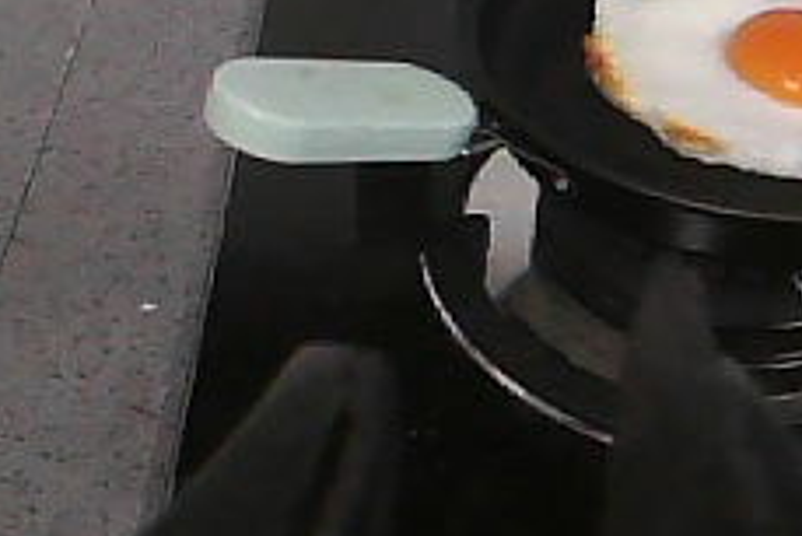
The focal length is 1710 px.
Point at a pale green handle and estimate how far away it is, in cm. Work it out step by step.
Location: (274, 110)
Edges: (204, 107), (477, 118)
Apparent size = √((477 − 204)² + (118 − 107)²) = 273 px
Physical size ≈ 6.2 cm
Depth = focal length × physical size ÷ apparent size = 1710 × 6.2 ÷ 273 = 38.8 cm
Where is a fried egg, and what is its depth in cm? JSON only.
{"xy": [758, 68], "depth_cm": 45.0}
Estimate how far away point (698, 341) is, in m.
0.122
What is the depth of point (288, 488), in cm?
9.8
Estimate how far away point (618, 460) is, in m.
0.136
